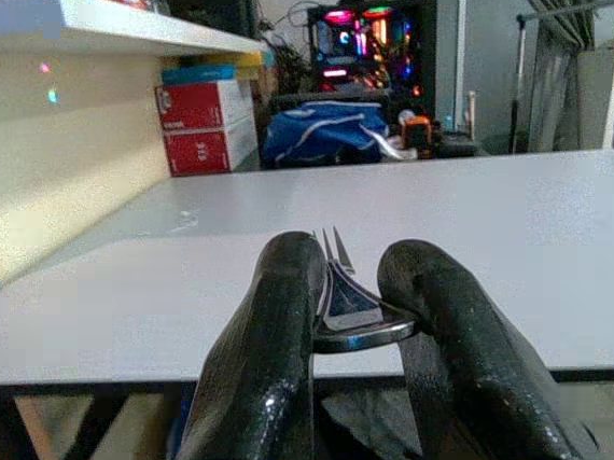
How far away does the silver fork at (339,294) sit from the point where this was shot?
3.9 inches

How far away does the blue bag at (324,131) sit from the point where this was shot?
38.4 inches

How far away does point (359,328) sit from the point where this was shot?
3.1 inches

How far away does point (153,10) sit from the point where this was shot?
26.2 inches

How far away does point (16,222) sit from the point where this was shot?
22.2 inches

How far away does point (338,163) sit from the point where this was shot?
40.6 inches

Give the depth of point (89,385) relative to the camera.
13.4 inches

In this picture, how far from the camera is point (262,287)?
2.9 inches

